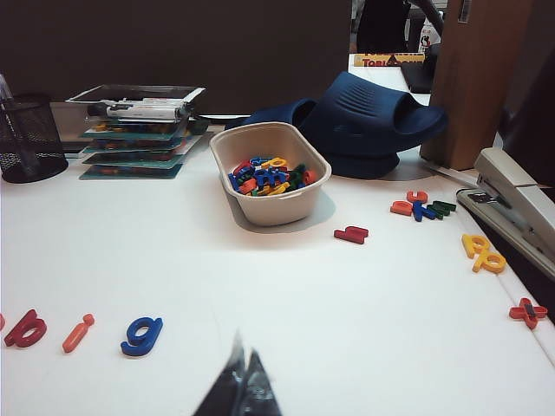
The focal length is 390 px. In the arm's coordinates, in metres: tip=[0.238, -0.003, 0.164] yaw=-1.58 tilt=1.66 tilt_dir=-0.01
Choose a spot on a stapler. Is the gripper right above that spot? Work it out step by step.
Stapler: at (507, 201)
Spot straight below the gripper: below the image
Gap right in the image ≈ 0.228 m
Gap up in the image ≈ 0.300 m
Image right, in the arm's axes = (cos(yaw), sin(yaw)) = (cos(-1.58), sin(-1.58)) = (-0.009, -1.000)
Image up, in the arm's axes = (-sin(yaw), cos(yaw)) = (1.000, -0.009)
Move = gap right × image right + gap up × image up = 0.228 × (-0.009, -1.000) + 0.300 × (1.000, -0.009) = (0.298, -0.231) m
Goal = tip + move = (0.238, -0.003) + (0.298, -0.231) = (0.536, -0.234) m
Distance to move = √(0.298² + (-0.231)²) = 0.377 m
Lined up (within 0.02 m)? 0.377 ≥ 0.02, so no
